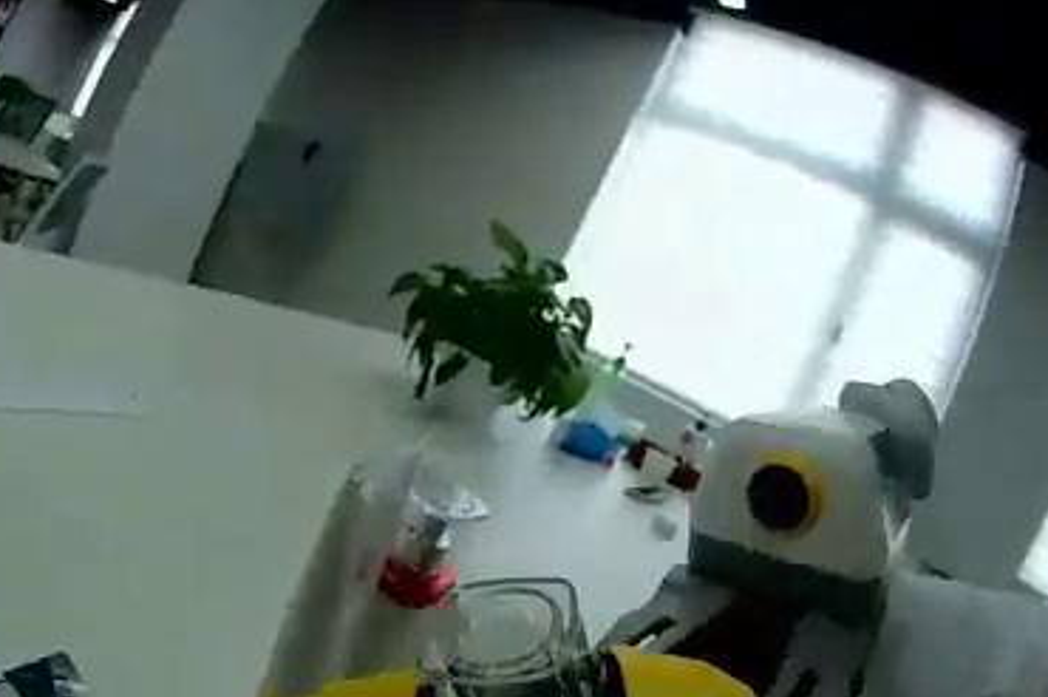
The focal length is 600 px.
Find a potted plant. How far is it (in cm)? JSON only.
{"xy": [508, 324], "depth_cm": 104.3}
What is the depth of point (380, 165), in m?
3.21
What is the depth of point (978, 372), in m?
1.90
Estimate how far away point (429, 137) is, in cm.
308.8
